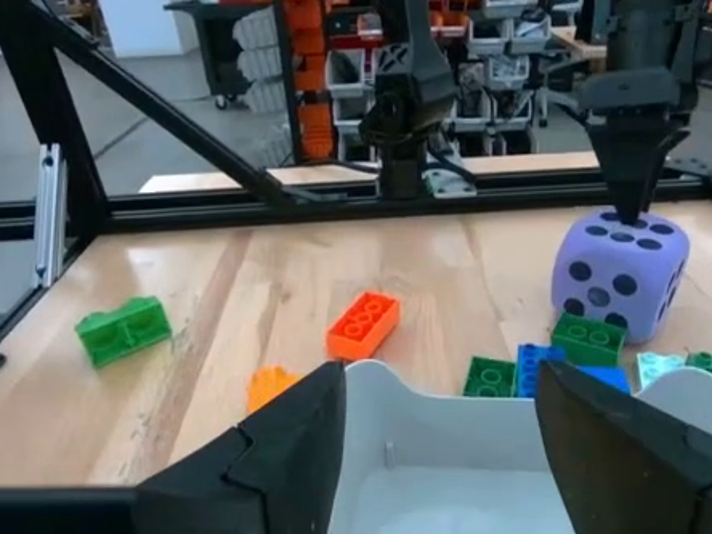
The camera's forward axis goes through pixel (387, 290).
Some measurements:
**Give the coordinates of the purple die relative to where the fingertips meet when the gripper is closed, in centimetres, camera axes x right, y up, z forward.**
(15.2, 3.8, 25.5)

